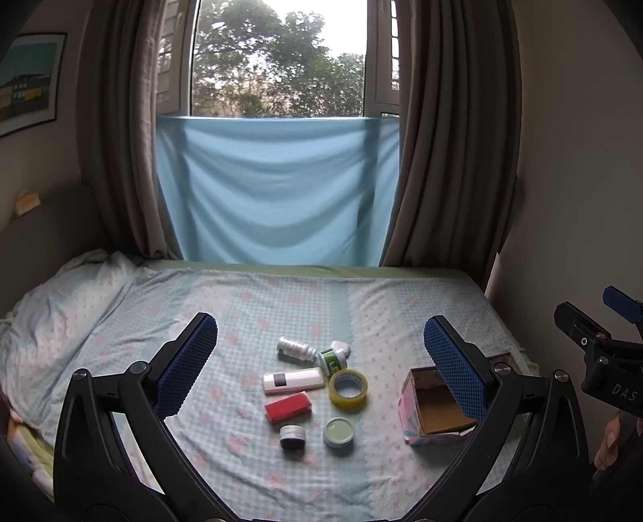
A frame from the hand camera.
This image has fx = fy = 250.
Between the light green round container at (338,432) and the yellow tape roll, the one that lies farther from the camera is the yellow tape roll.
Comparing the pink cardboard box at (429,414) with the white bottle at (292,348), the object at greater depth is the white bottle.
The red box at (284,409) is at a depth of 46.6 centimeters.
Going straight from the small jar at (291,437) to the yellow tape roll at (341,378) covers 20.9 centimeters.
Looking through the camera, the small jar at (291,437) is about 39.9 centimeters away.
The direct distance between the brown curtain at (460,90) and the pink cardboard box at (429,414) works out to 107.3 centimeters.
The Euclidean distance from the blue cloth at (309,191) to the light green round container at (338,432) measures 96.7 centimeters.
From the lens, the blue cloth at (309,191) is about 112.4 centimeters away.
